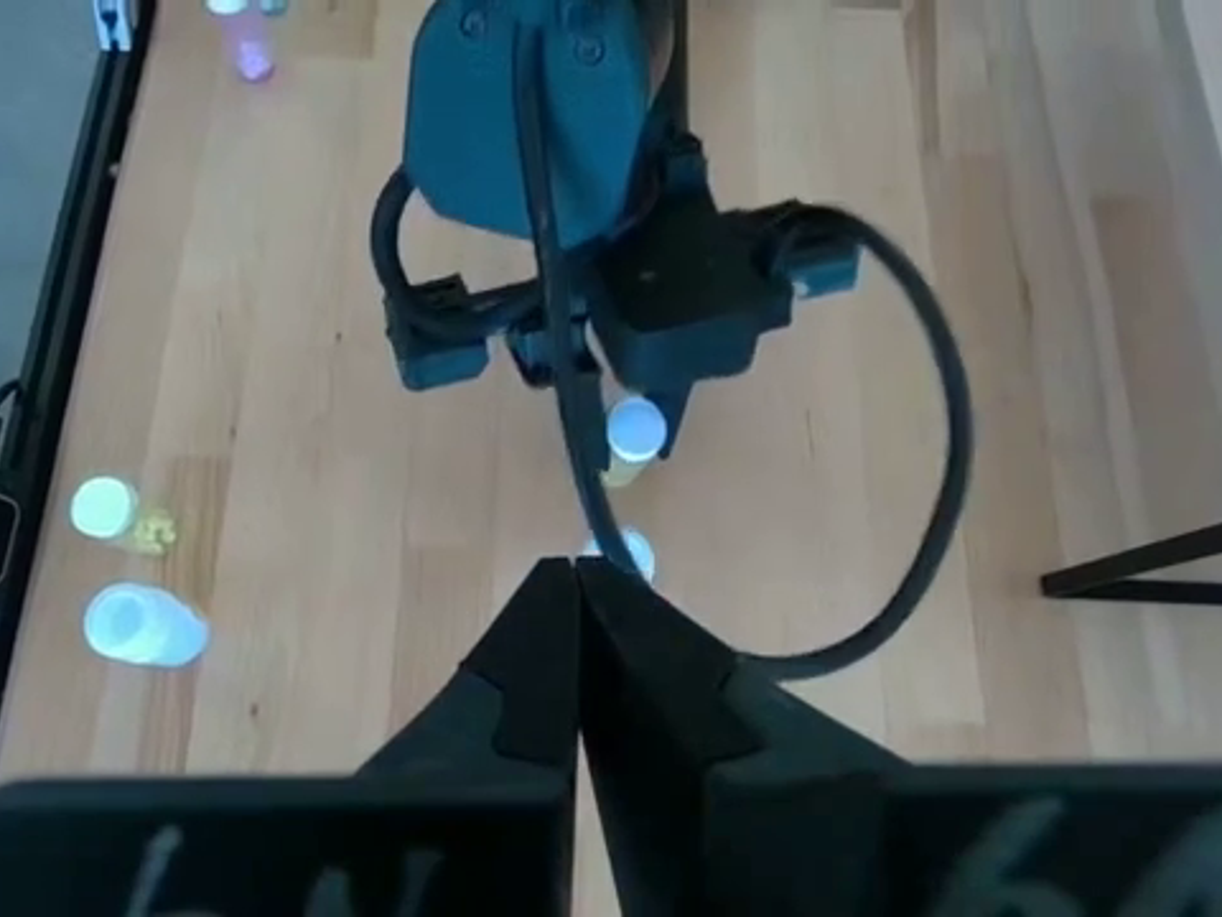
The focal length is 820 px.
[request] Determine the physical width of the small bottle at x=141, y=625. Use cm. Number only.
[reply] 3.4
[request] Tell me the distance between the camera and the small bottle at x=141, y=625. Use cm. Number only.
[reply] 34.8
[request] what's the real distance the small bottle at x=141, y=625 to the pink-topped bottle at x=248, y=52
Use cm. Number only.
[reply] 34.8
